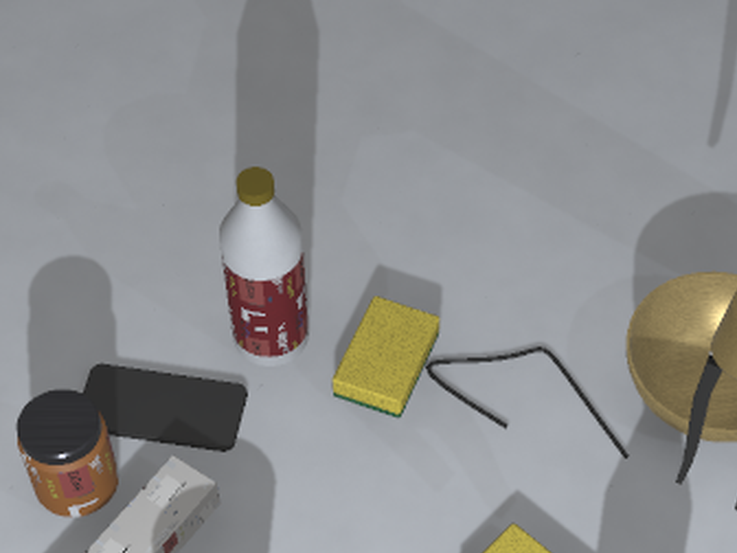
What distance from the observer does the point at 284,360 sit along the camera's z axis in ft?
4.89

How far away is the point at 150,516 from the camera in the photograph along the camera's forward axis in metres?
1.36

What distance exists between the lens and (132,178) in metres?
1.62

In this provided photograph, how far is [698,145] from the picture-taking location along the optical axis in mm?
1645

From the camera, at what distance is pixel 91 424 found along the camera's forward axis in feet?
4.40
